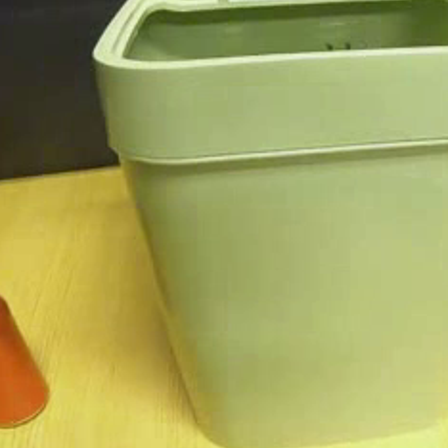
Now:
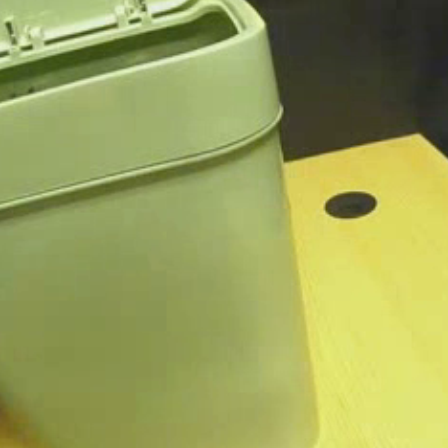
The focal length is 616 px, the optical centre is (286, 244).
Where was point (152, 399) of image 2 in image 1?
[336, 356]
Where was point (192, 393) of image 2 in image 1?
[376, 354]
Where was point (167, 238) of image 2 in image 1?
[423, 206]
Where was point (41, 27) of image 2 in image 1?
out of view
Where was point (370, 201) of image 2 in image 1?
out of view
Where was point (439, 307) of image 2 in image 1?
out of view
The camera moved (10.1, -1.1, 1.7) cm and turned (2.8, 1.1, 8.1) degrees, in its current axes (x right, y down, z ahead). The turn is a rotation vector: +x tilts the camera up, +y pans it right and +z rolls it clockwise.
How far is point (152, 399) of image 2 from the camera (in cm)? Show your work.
Match in image 1: (336, 356)
Lens distortion: too large to triangulate
Depth ≈ 30.7 cm
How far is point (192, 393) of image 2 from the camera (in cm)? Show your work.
Match in image 1: (376, 354)
Lens distortion: too large to triangulate
Depth ≈ 30.9 cm
